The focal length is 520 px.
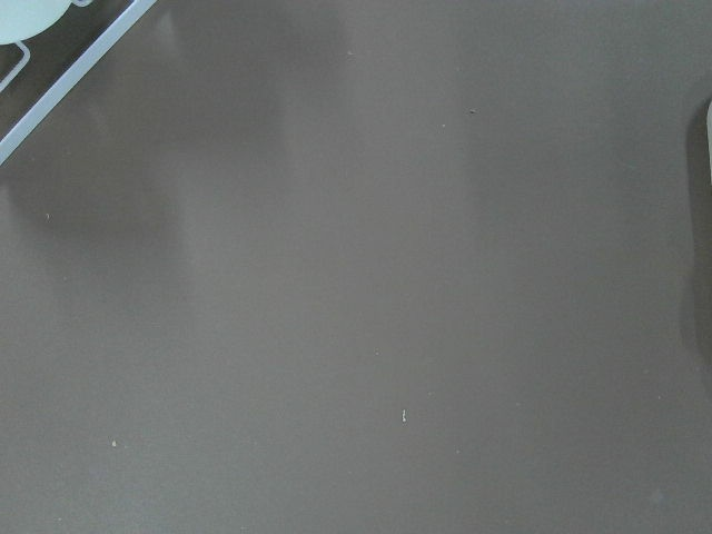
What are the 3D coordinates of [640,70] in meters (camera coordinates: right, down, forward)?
(0.193, -0.136, 0.350)

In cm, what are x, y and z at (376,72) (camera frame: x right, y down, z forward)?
(1.3, -13.1, 34.3)

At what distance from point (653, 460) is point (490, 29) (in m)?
0.31

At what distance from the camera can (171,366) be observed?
0.33m

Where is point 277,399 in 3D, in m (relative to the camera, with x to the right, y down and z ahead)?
(-0.051, 0.084, 0.333)

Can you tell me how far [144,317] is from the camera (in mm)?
331

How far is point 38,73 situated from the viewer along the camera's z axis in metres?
0.33

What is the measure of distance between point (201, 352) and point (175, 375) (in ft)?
0.07

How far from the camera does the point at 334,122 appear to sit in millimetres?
340

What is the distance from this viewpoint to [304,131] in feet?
1.11

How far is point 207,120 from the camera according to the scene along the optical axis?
1.105 ft

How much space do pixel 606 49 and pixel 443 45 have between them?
0.11m

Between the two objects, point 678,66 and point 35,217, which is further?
point 678,66

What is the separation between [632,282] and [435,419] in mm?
161

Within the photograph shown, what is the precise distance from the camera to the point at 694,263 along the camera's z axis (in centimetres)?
34.8

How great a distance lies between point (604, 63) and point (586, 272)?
0.14 m

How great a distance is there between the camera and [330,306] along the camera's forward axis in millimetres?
337

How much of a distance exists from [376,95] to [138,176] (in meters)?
0.16

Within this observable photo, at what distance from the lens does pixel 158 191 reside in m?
0.33
